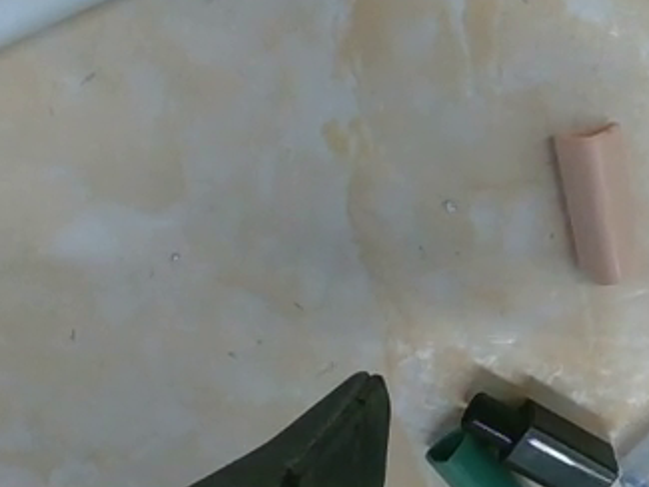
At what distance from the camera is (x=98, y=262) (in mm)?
191

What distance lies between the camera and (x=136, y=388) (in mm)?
198

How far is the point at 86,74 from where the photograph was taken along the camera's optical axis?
0.592 ft

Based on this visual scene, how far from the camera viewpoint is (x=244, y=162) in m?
0.179

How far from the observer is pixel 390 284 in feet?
0.594

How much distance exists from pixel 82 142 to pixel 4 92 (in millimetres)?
16

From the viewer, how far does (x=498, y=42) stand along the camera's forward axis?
16.3 cm

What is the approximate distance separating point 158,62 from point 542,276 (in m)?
0.085

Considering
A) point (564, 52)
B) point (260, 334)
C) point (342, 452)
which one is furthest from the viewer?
point (260, 334)

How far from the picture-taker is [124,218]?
0.615 feet

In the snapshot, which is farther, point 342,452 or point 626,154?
point 626,154

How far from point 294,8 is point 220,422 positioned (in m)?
0.089

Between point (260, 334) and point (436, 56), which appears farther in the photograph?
point (260, 334)

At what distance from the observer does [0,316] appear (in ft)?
0.651

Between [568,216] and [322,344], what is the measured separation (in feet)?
0.192

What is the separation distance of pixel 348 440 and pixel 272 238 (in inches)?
2.87

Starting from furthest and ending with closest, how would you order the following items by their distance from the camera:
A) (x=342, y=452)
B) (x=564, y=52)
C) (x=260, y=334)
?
(x=260, y=334) → (x=564, y=52) → (x=342, y=452)

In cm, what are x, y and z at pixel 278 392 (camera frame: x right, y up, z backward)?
(-0.9, -3.2, -19.3)

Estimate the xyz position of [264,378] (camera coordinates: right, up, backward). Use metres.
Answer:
(-0.012, -0.029, -0.192)

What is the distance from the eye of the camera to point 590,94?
0.162 metres

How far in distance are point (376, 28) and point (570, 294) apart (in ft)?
0.215

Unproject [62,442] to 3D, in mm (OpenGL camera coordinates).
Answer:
(-56, -44, -205)
